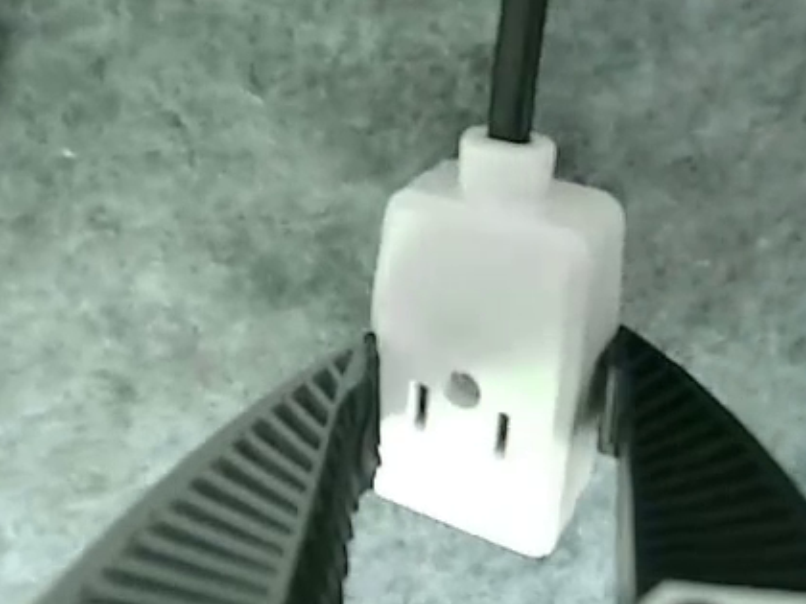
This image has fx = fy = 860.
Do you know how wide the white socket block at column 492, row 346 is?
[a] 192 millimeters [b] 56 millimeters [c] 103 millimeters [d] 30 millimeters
[d] 30 millimeters
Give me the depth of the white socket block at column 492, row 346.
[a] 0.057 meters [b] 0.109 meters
[b] 0.109 meters
